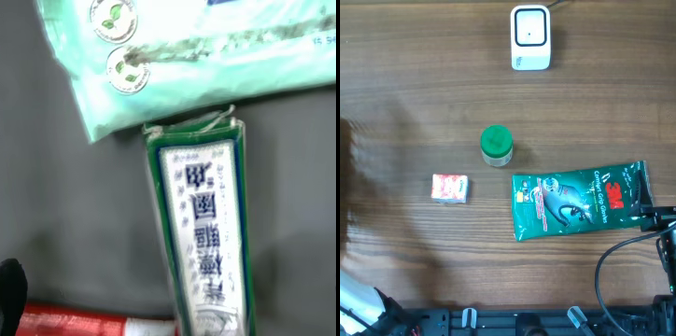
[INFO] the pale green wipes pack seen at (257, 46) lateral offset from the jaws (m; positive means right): +0.02
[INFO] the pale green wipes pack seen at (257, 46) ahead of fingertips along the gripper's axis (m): 0.03
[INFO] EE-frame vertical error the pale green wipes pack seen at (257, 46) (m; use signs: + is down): -0.07
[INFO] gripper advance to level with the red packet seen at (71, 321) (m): 0.03
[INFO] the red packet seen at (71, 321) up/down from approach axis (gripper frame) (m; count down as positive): +0.06
